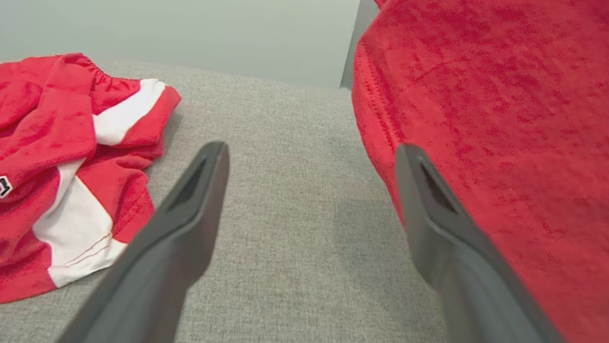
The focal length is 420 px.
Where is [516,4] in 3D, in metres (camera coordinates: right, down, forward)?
(0.090, -0.070, 0.172)

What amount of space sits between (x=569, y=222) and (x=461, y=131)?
57mm

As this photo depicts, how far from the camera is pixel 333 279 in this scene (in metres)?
0.247

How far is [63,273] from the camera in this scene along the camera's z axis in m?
0.212

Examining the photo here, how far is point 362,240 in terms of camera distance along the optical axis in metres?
0.274

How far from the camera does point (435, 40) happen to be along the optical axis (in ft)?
0.645

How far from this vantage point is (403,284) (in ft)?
0.831

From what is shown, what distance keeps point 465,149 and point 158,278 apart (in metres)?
0.161

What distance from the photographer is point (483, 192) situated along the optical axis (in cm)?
19.2

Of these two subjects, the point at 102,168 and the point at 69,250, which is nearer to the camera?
the point at 69,250

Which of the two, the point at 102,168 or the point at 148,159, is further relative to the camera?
the point at 148,159

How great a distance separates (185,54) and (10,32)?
1.005 ft

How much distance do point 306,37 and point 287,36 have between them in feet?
0.111

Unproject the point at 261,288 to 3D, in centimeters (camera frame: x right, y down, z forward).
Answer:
(-2.3, 6.3, 23.4)

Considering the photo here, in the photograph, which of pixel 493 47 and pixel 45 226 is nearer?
pixel 493 47

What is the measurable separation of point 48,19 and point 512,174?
2.561ft

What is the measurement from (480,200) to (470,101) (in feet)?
0.149

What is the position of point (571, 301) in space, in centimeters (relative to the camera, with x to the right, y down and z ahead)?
(11.2, 5.4, 18.0)

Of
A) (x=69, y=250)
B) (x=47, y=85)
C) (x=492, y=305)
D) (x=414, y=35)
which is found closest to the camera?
(x=492, y=305)

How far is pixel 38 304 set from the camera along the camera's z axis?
0.205 meters

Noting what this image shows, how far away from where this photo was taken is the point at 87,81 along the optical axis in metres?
0.296

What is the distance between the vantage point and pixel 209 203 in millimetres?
87

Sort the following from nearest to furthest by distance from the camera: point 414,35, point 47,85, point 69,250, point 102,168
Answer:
1. point 414,35
2. point 69,250
3. point 102,168
4. point 47,85
